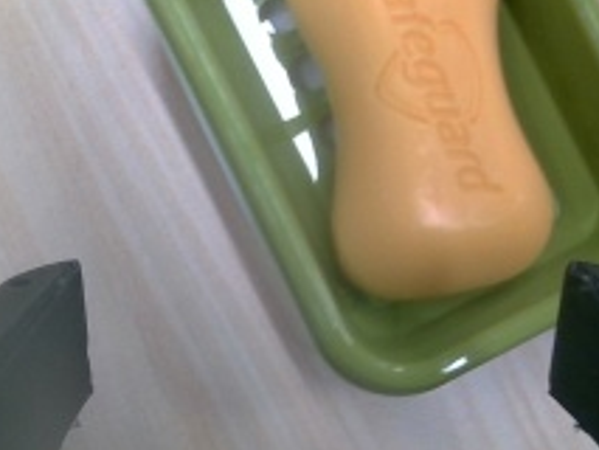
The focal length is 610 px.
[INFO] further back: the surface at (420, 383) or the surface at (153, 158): surface at (153, 158)
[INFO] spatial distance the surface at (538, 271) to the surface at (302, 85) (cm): 8
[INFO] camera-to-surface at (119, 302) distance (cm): 17
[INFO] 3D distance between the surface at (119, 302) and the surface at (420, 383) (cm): 8
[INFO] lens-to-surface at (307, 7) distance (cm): 14
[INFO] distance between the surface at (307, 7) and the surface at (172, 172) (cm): 6
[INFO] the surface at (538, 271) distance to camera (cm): 15
